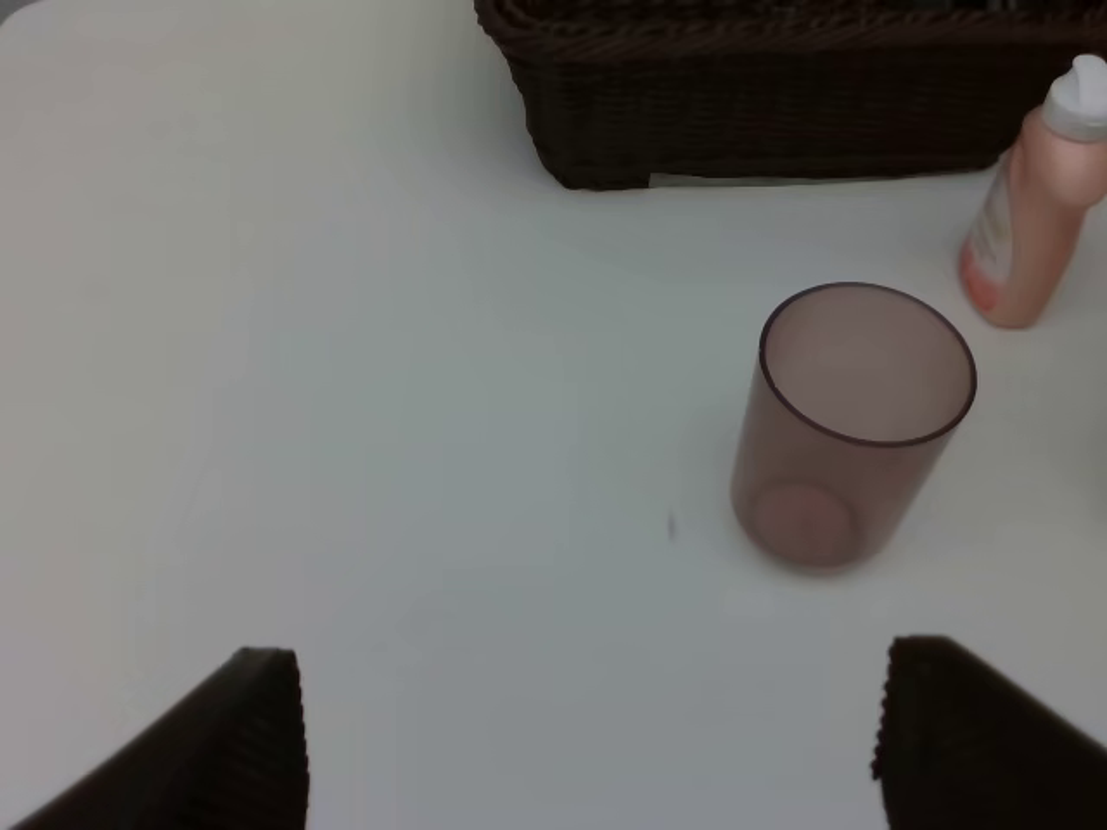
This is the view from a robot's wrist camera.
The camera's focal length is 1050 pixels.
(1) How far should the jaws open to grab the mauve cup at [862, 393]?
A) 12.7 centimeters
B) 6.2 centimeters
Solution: B)
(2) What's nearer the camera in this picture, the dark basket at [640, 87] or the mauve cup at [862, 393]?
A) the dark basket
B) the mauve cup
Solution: B)
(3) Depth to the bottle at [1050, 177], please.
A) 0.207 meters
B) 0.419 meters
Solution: B)
